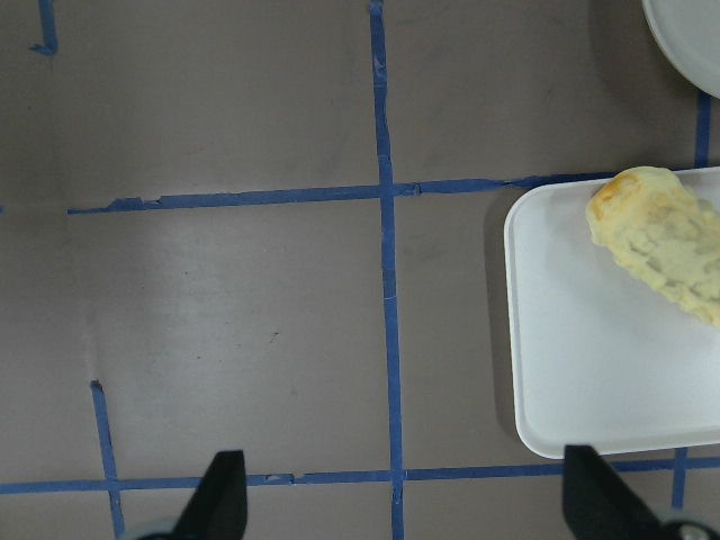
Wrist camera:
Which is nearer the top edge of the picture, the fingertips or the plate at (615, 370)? The plate at (615, 370) is nearer the top of the picture than the fingertips.
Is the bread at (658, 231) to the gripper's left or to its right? Right, that's it.
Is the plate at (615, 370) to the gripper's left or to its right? Right, that's it.
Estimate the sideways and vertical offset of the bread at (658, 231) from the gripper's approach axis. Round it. To line the gripper up with the bread at (658, 231) in its own frame, it should move 7 in to the right and 3 in up.
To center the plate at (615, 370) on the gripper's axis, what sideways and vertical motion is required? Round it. The gripper should go 8 in to the right and 2 in down.
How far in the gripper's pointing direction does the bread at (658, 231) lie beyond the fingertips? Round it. Approximately 8 in.
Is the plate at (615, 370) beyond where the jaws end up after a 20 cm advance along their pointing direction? yes
